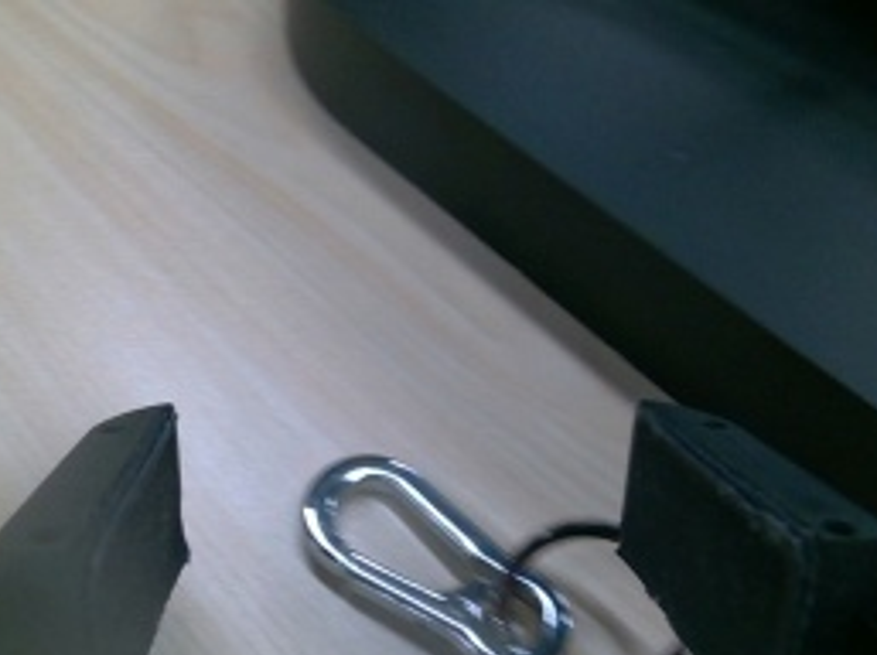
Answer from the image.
the silver carabiner near (458, 612) physical width: 20 millimetres.
the silver carabiner near (458, 612) depth value: 124 millimetres.
